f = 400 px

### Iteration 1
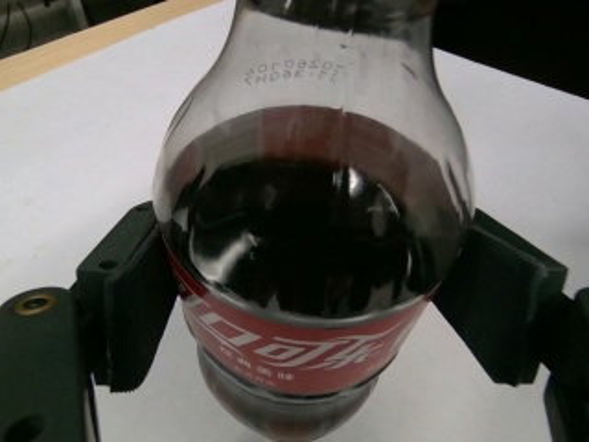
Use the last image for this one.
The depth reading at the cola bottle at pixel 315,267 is seven centimetres.
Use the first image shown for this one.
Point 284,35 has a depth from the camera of six centimetres.

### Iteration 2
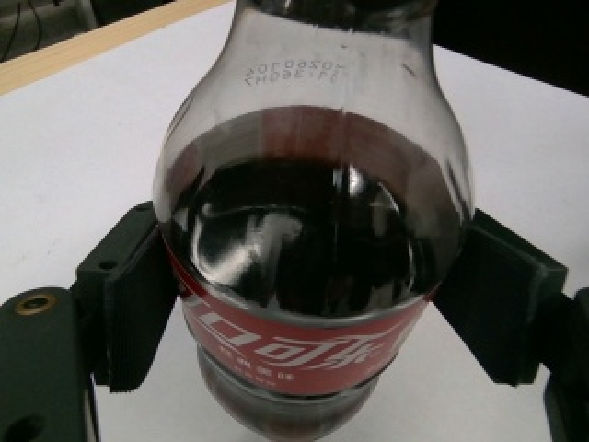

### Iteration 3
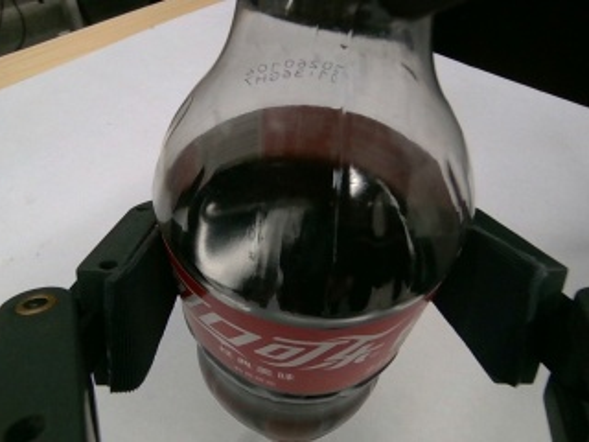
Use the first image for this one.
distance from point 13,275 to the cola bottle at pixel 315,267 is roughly twenty-three centimetres

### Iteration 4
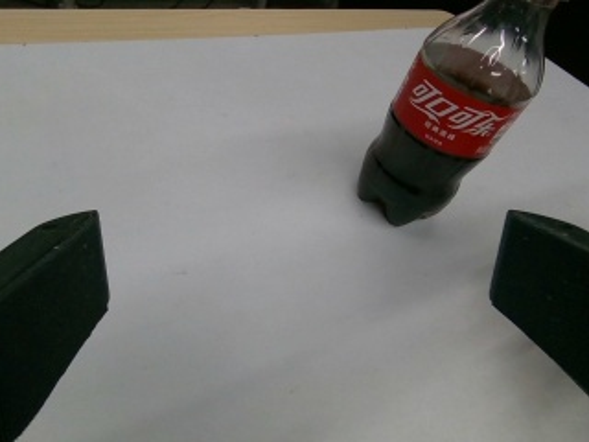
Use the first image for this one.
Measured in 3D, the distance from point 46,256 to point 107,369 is nineteen centimetres.
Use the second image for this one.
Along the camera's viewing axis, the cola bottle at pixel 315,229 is seven centimetres out.
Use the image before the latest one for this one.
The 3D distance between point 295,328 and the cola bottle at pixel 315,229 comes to two centimetres.
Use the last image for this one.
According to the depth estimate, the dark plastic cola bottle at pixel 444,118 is twenty-one centimetres from the camera.
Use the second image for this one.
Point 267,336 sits seven centimetres from the camera.
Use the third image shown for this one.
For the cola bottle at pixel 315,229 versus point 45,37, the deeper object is point 45,37.
